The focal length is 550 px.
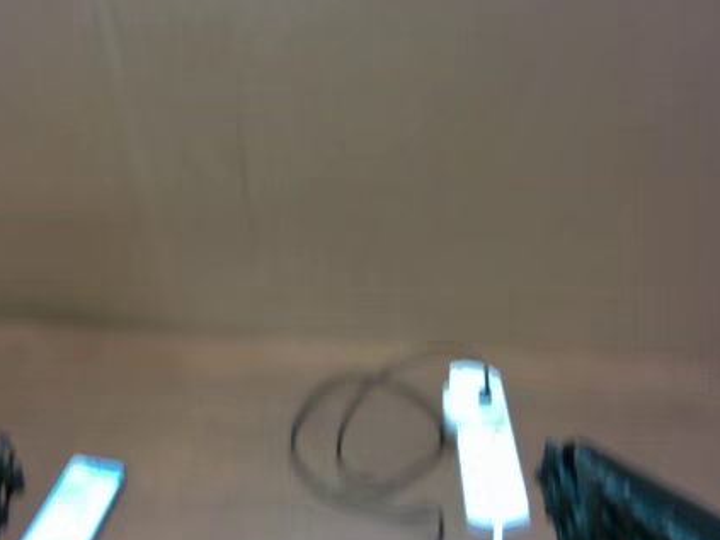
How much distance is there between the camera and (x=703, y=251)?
2.392 ft

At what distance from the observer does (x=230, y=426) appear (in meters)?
0.698

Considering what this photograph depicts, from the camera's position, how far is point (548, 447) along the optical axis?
0.685m

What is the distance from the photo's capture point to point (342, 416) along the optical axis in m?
0.716

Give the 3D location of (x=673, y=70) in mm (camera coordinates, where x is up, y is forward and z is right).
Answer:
(203, 601, 314)

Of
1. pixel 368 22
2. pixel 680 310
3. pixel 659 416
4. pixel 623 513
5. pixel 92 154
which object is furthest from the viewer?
pixel 680 310

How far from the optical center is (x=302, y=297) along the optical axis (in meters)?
0.794

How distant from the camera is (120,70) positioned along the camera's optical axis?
2.001 ft

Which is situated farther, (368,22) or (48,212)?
(48,212)

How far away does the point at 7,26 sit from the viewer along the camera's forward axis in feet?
1.921

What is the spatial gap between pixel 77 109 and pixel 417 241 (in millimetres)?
462

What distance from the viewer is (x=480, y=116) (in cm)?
63.3

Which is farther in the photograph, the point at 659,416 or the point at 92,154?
the point at 659,416

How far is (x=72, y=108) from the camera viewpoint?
2.105ft

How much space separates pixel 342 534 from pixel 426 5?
55.2 cm

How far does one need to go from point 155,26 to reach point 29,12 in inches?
5.92

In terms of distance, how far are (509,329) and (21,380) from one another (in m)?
0.710

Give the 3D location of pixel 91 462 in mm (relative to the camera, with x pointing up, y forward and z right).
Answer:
(-238, 644, -331)

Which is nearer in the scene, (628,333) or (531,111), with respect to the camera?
(531,111)

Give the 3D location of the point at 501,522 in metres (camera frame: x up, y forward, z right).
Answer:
(-0.255, 0.585, 0.140)

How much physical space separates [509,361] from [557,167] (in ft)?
0.914

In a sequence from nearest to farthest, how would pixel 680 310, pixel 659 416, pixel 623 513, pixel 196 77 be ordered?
pixel 623 513
pixel 196 77
pixel 659 416
pixel 680 310

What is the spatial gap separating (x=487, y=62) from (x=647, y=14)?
5.90 inches
